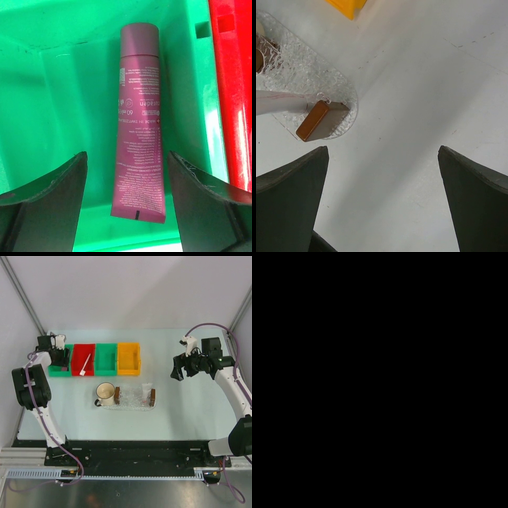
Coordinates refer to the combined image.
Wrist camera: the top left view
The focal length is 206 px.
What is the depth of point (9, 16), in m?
0.11
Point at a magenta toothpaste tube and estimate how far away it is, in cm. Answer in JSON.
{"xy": [139, 121], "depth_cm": 14.2}
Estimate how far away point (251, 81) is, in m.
0.17
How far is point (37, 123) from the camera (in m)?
0.15
